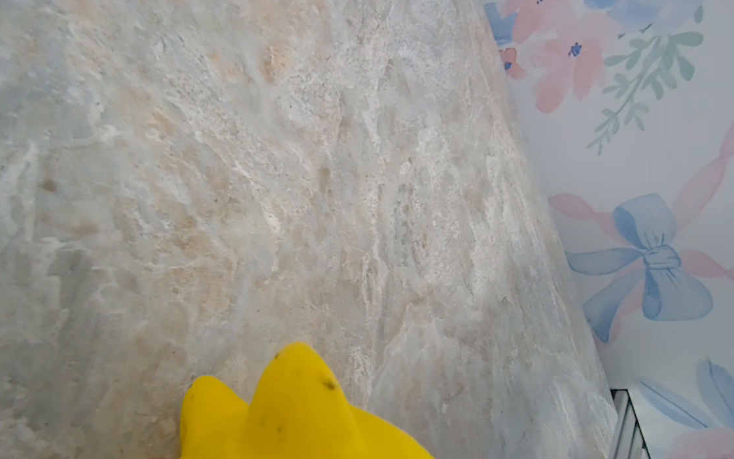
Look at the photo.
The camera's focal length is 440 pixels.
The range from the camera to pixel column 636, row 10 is 52.7 cm.
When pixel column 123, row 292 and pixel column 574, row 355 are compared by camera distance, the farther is pixel column 574, row 355.
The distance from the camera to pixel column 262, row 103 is 22.3 cm.
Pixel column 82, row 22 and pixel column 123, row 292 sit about 9.7 cm from each other.
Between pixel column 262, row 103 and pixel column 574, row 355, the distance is 42.2 cm.
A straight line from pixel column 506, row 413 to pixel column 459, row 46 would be 30.8 cm long.
